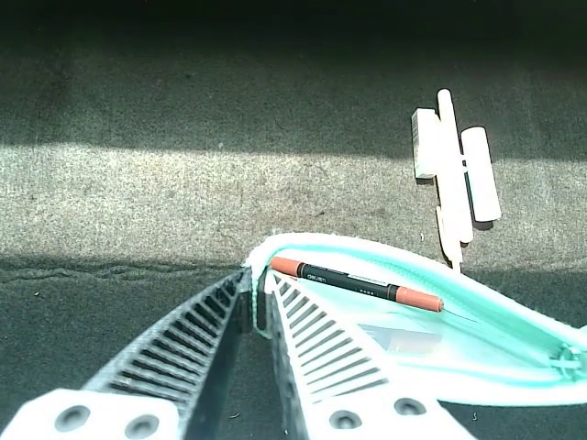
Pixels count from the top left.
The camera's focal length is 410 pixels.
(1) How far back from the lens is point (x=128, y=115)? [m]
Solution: 0.298
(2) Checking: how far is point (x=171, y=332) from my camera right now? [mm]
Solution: 100
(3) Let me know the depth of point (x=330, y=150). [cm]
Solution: 30.4
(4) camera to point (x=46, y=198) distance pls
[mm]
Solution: 281
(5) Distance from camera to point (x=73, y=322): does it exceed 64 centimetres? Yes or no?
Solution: No
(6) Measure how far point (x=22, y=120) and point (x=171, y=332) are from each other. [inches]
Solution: 10.7
